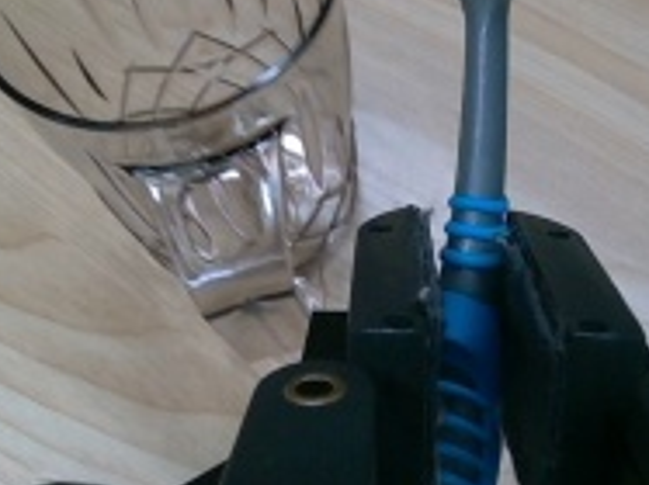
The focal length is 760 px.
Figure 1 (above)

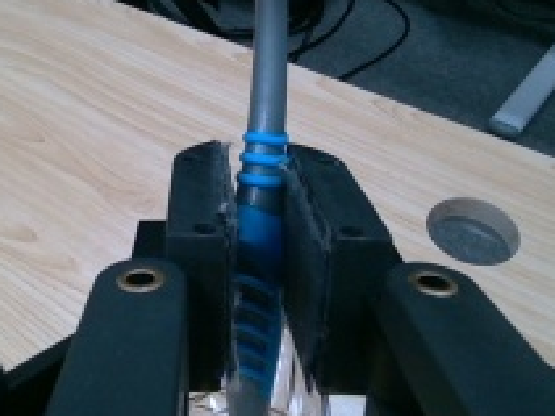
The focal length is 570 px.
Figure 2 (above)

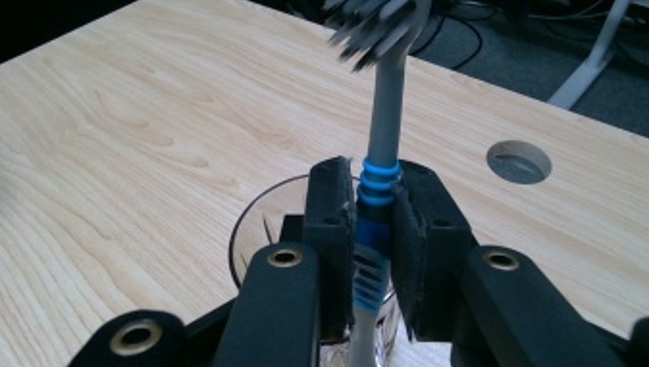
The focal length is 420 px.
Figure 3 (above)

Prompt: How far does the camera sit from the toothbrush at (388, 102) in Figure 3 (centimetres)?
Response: about 8.4 cm

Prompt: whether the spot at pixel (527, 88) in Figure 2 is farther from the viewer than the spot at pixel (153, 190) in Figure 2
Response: yes

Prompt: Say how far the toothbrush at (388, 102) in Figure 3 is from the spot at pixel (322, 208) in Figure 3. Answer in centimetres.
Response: about 2.5 cm

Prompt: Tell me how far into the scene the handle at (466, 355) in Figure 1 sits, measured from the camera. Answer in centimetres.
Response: about 9.4 cm

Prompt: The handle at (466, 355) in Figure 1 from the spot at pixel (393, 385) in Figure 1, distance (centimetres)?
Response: about 1.9 cm

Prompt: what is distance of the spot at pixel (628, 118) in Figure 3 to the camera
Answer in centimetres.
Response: about 127.8 cm

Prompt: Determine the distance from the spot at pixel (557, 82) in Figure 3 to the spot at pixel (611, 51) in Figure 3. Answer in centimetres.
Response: about 21.4 cm

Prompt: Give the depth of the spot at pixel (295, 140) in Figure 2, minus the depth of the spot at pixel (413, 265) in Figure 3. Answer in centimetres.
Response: 31.4 cm

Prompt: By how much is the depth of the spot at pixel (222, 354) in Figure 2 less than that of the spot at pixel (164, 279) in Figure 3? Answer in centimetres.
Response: 20.7 cm

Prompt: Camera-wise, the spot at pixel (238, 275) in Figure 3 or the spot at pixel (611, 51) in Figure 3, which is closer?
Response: the spot at pixel (238, 275) in Figure 3

